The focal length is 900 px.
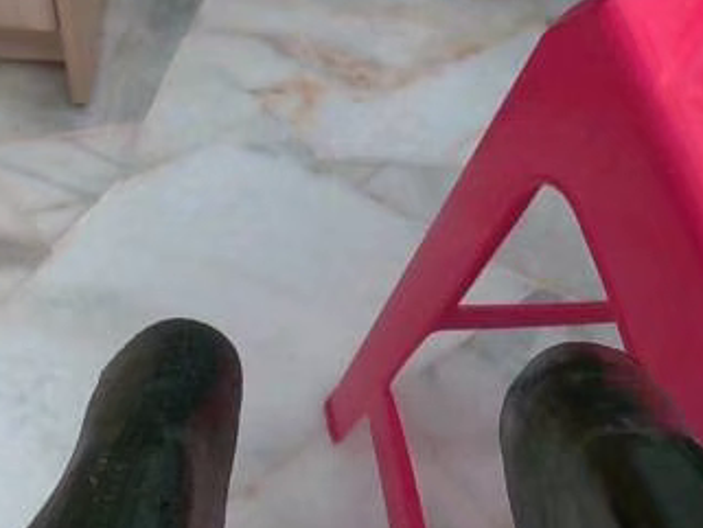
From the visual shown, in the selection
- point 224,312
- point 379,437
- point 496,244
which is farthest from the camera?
point 224,312

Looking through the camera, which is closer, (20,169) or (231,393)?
(231,393)

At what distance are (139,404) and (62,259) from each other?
2.362 feet

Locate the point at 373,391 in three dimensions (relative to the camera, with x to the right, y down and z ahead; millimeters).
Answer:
(13, 89, 614)

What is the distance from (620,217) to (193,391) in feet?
0.873

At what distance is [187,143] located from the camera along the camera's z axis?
2.816 ft

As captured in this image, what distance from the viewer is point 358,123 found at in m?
0.907

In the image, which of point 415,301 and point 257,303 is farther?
point 257,303

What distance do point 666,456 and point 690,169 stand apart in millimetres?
241

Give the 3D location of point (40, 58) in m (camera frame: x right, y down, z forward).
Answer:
(-0.298, -0.195, 0.844)

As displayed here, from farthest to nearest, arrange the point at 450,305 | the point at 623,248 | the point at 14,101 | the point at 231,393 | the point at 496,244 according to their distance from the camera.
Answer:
the point at 14,101 → the point at 450,305 → the point at 496,244 → the point at 623,248 → the point at 231,393

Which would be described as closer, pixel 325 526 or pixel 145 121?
pixel 325 526

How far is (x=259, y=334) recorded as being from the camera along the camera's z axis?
74.5 centimetres

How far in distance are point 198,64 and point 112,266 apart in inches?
10.42

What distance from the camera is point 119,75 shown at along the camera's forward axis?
899mm

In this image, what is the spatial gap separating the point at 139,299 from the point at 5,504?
0.205m

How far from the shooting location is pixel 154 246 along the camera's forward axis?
78.2cm

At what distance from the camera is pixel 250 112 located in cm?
89.5

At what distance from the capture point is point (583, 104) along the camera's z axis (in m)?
0.354

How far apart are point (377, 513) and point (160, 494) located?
0.624m

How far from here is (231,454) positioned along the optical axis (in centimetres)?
9.6

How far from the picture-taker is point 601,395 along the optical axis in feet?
0.289

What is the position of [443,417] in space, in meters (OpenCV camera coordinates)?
(0.073, 0.126, 0.721)
